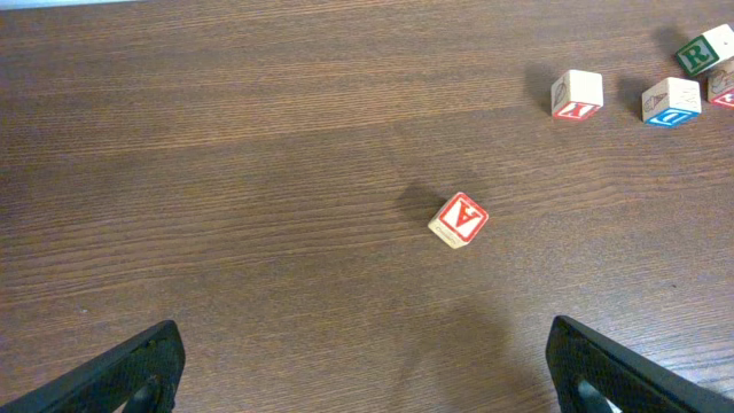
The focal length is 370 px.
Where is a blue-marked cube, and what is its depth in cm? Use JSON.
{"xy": [671, 99], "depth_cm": 32.5}
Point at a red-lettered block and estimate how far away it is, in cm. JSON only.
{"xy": [457, 223], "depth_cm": 27.9}
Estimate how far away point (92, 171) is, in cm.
29.5
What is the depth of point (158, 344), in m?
0.084
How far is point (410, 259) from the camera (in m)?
0.301
